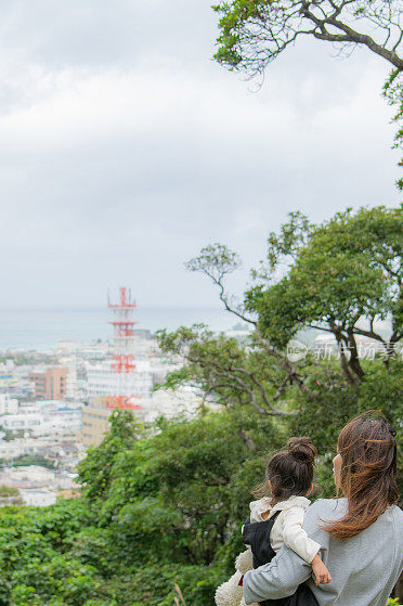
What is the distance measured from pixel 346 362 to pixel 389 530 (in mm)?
7374

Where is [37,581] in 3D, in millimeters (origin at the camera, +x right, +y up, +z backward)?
(-2732, -4638, -12896)

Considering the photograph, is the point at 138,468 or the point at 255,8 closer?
the point at 255,8

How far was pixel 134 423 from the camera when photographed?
17.5m

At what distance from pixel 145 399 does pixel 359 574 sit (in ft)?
204

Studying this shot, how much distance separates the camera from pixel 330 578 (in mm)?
1974

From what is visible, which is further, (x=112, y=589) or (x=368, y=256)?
(x=112, y=589)

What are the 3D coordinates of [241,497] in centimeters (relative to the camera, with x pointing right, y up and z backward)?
(50, -243, -984)

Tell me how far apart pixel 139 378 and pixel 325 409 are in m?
58.5

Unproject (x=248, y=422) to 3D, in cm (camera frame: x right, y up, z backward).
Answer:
(65, -164, -1085)

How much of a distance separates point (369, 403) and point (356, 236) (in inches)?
74.1

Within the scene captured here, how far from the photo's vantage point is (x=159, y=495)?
1318 cm

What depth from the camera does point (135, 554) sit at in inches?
554

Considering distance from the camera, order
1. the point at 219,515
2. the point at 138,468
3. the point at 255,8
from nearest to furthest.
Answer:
1. the point at 255,8
2. the point at 219,515
3. the point at 138,468

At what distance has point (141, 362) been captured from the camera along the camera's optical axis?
7767 centimetres

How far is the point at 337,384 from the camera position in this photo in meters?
9.32

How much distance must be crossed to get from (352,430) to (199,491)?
944 cm

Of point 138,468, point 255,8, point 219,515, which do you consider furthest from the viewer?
point 138,468

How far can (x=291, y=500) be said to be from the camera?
214cm

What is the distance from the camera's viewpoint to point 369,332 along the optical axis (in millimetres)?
8924

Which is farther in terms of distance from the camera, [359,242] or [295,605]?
[359,242]

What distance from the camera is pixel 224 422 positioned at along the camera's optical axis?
1147cm

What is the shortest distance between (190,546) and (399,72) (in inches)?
330
